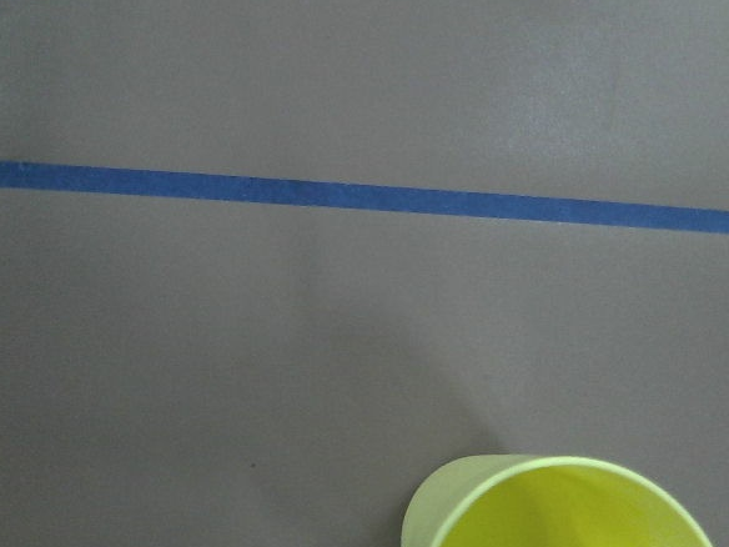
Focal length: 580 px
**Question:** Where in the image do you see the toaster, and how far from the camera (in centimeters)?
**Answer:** not found

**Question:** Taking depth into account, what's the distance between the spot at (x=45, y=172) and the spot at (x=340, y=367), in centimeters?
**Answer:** 13.1

